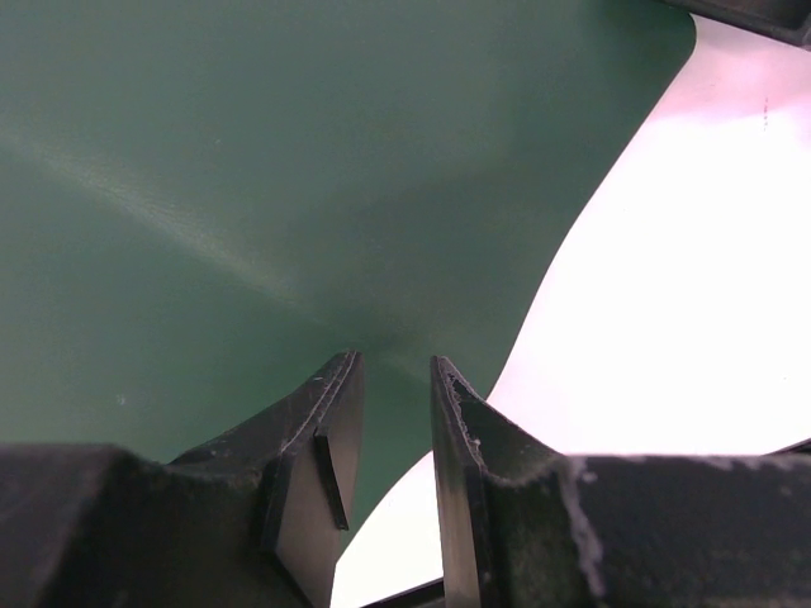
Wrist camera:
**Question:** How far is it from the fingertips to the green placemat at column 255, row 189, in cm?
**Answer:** 12.1 cm

